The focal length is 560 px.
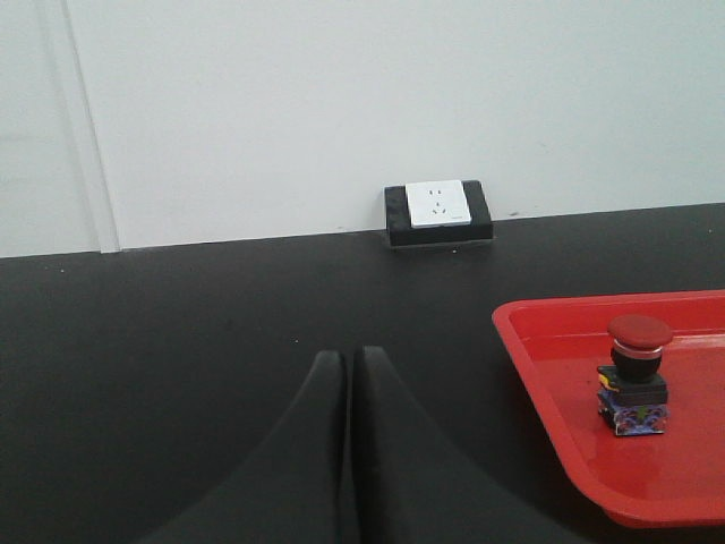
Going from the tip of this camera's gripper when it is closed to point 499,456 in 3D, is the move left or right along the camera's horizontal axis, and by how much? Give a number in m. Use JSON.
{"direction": "right", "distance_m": 0.098}

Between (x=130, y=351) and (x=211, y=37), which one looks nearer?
(x=130, y=351)

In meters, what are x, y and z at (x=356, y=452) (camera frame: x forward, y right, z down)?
(0.115, 0.001, 0.042)

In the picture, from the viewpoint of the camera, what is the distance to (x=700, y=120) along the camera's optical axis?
850 mm

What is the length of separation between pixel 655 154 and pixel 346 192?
1.563 ft

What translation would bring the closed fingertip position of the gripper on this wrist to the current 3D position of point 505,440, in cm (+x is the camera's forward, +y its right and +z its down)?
(27.2, 10.6, 10.4)

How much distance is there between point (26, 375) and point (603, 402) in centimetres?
50.8

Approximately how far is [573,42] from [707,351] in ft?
1.66

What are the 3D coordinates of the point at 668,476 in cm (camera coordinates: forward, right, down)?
(34.7, 19.4, 14.0)

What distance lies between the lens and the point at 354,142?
0.85 metres

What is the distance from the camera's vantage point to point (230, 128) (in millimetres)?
846

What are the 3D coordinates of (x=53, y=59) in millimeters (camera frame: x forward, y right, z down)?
(810, -428, -271)

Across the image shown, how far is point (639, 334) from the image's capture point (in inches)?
14.37

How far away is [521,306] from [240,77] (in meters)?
0.53

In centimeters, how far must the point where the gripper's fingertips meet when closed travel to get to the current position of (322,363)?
0.8

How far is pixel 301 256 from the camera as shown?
2.637 ft

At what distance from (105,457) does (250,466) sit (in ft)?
1.31

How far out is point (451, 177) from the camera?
0.88m

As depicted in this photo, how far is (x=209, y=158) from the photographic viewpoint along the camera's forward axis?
861 millimetres

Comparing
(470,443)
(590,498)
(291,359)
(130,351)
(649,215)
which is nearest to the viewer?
(590,498)

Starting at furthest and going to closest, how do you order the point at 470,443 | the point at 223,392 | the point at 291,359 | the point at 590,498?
1. the point at 291,359
2. the point at 223,392
3. the point at 470,443
4. the point at 590,498

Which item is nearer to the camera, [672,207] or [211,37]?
[211,37]

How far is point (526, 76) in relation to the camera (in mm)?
824

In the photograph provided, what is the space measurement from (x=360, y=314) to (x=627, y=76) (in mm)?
552

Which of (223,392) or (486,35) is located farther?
(486,35)

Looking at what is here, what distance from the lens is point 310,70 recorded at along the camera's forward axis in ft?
2.69

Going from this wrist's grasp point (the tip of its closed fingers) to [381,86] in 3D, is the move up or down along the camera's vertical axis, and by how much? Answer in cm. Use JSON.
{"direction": "up", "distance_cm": 26.8}
